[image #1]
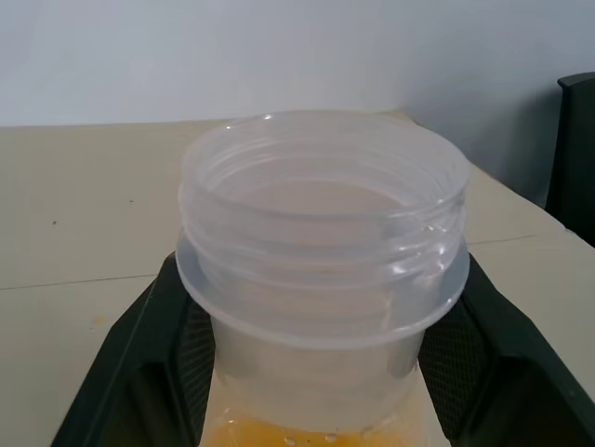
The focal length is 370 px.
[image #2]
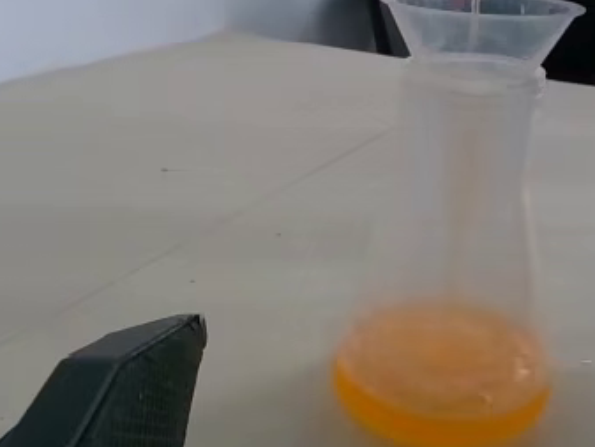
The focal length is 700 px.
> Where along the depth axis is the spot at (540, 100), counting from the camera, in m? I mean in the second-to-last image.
0.771 m
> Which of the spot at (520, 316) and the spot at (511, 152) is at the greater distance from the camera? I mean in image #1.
the spot at (511, 152)
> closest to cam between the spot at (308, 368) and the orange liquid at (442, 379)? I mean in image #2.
the orange liquid at (442, 379)
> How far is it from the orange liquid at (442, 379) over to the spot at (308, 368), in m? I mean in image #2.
0.062 m
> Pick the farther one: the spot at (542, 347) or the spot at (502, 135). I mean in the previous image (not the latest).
the spot at (502, 135)
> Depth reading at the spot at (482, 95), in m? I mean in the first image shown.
0.757 m
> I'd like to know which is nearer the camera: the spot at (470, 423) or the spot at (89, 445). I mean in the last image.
the spot at (89, 445)
